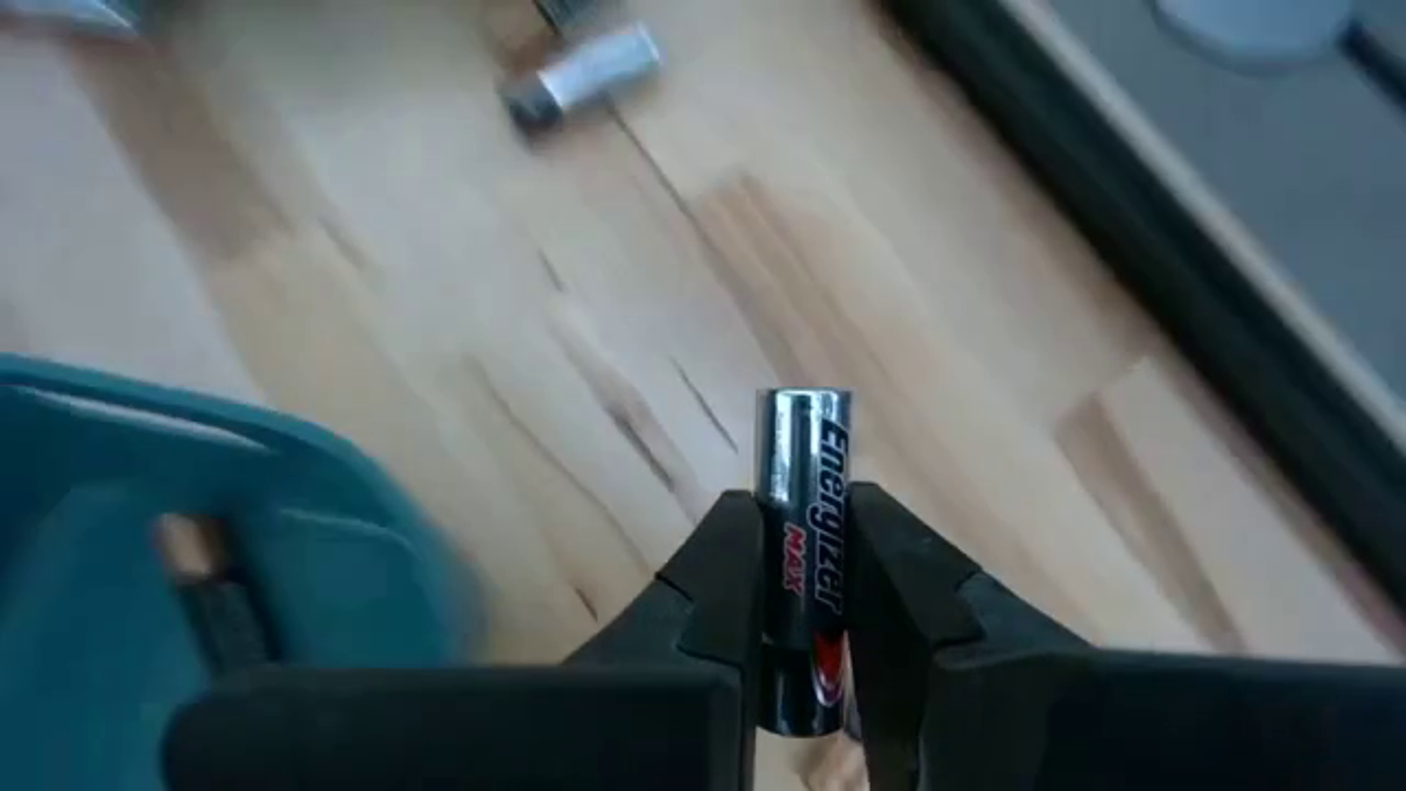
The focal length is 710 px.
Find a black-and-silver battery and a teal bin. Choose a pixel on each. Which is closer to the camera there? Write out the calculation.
Black-and-silver battery: pixel (802, 416), depth ≈ 9.7 cm
Teal bin: pixel (124, 451), depth ≈ 18.4 cm
Comparison: 9.7 < 18.4
Closer to the camera: black-and-silver battery
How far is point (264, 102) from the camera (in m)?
0.217
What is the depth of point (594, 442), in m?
0.196
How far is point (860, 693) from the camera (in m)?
0.086
